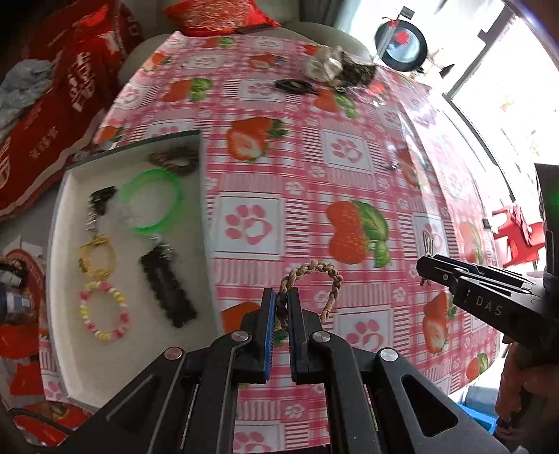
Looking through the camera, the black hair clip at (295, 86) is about 302 millimeters away.
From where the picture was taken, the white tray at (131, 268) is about 182 millimeters away.
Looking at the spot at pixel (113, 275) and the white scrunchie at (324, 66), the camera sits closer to the spot at pixel (113, 275).
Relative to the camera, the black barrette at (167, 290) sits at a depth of 178 millimeters.
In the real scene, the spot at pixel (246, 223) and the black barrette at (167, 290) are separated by 105 millimeters, point to point.
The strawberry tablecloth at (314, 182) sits 253 millimeters from the camera.
